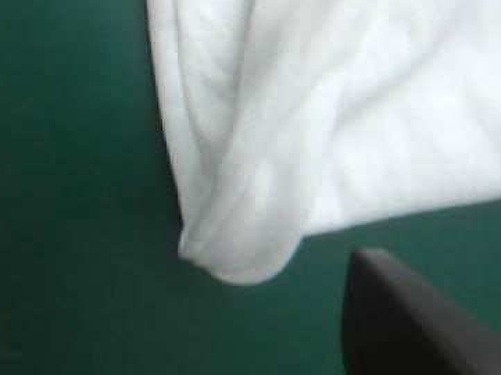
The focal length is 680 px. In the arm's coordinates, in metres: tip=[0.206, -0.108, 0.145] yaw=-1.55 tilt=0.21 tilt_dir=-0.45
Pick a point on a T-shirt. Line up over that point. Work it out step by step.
T-shirt: pixel (236, 253)
Spot straight below the gripper: (141, 194)
Offset right in the image ≈ 0.022 m
Offset up in the image ≈ -0.009 m
Image right, in the arm's axes = (cos(yaw), sin(yaw)) = (cos(-1.55), sin(-1.55)) = (0.021, -1.000)
Image up, in the arm's axes = (-sin(yaw), cos(yaw)) = (1.000, 0.021)
Move = offset right × image right + offset up × image up = 0.022 × (0.021, -1.000) + (-0.009) × (1.000, 0.021) = (-0.009, -0.022) m
Goal = tip + move = (0.206, -0.108) + (-0.009, -0.022) = (0.197, -0.130) m
Length of the move = √((-0.009)² + (-0.022)²) = 0.024 m
Lined up before the move (within 0.02 m)? 0.024 ≥ 0.02, so no
